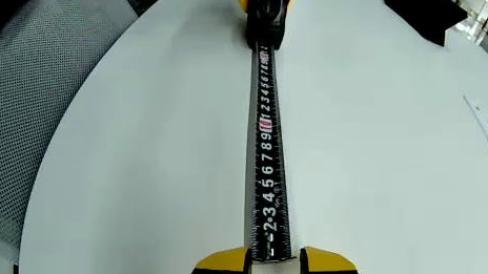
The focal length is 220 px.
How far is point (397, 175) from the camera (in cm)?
16.9
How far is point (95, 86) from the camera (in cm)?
19.6
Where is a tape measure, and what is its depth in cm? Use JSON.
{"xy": [269, 244], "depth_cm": 12.3}
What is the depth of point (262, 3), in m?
0.23
